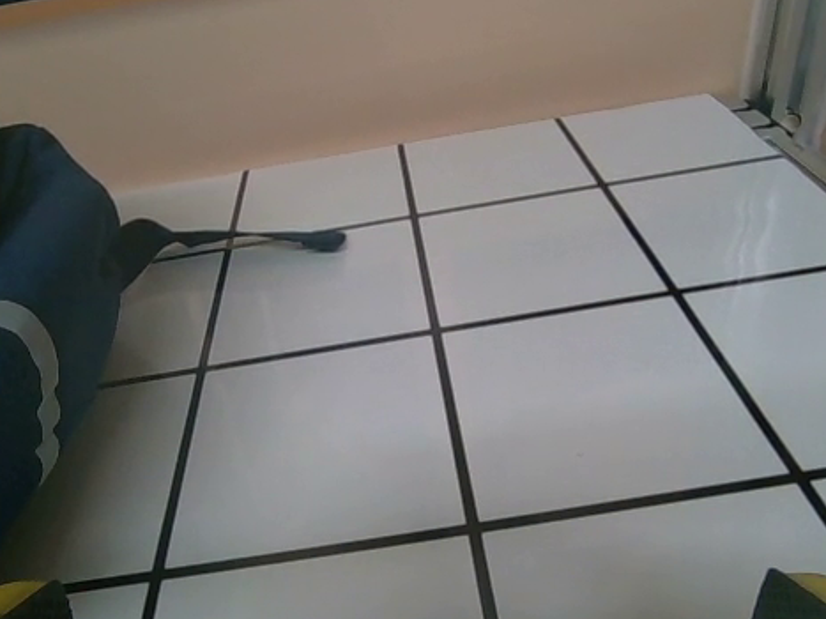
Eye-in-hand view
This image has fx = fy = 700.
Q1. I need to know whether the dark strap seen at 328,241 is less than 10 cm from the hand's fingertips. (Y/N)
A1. N

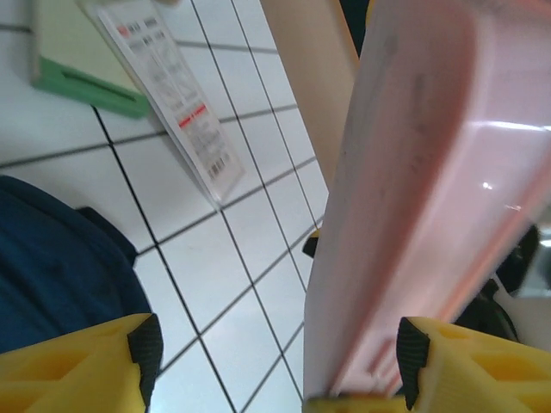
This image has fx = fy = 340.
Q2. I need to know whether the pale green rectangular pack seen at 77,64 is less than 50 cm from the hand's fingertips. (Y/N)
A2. Y

